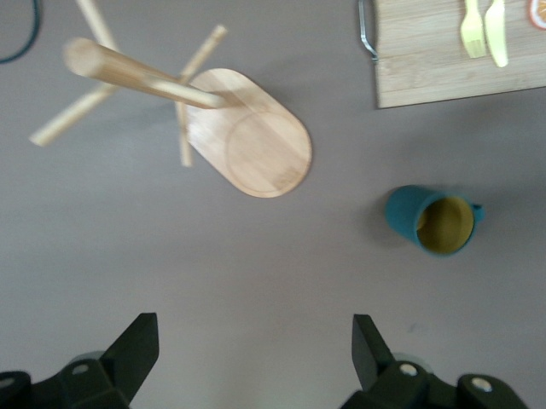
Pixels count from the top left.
For someone behind the camera facing the same way, is the teal cup seen at (x=420, y=210) on their left-hand side? -> no
Would a sideways shift to the camera's right take the gripper away from or toward the teal cup seen at (x=420, y=210)? -> toward
